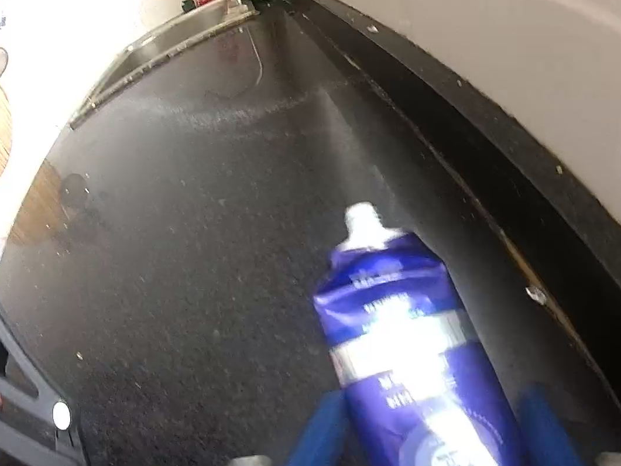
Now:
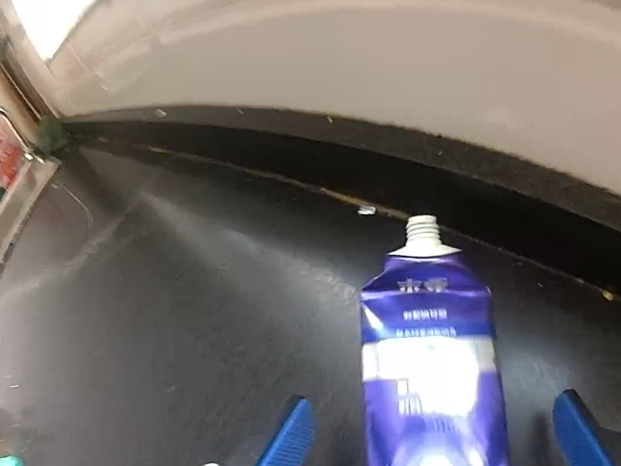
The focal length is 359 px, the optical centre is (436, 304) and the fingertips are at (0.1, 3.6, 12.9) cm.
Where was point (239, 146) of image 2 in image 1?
[432, 114]
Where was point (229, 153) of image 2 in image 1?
[417, 113]
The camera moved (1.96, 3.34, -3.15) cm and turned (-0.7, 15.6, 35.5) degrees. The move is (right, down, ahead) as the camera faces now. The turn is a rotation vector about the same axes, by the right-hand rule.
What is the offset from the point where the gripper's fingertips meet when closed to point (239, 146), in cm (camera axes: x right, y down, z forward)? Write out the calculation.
In image 1: (432, 114)
Lens distortion: too large to triangulate
Depth ≈ 20.8 cm
Right of the camera ≈ -13.9 cm
Down from the camera ≈ -11.2 cm
From the fingertips = (right, down, depth) - fingertips = (-13.9, -11.2, 20.8) - (0.1, 3.6, 12.9) = (-14.0, -14.8, 7.9) cm
Would closing now pinch that exact spot? no
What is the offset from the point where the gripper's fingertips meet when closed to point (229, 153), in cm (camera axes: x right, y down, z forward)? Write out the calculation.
In image 1: (417, 113)
Lens distortion: too large to triangulate
Depth ≈ 21.8 cm
Right of the camera ≈ -15.5 cm
Down from the camera ≈ -11.3 cm
From the fingertips = (right, down, depth) - fingertips = (-15.5, -11.3, 21.8) - (0.1, 3.6, 12.9) = (-15.6, -14.9, 8.9) cm
Would closing now pinch that exact spot? no
